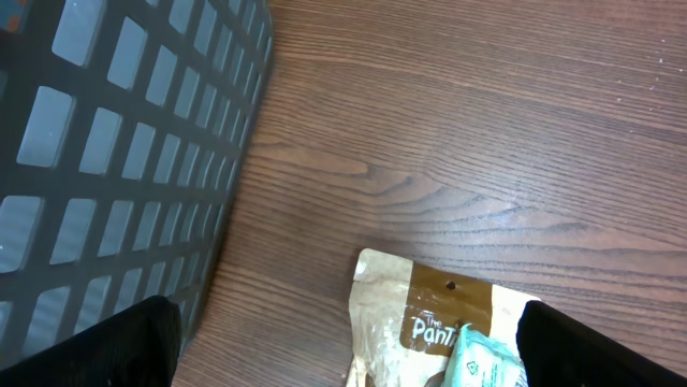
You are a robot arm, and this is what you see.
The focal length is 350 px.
Best lateral move for the gripper to line up with the beige pouch at pixel x=413, y=301: right.
Along the image's vertical axis, the beige pouch at pixel x=413, y=301 is displaced from the teal packet at pixel x=485, y=366 in this direction: up.
Best lateral move for the gripper to clear the teal packet at pixel x=485, y=366: left.
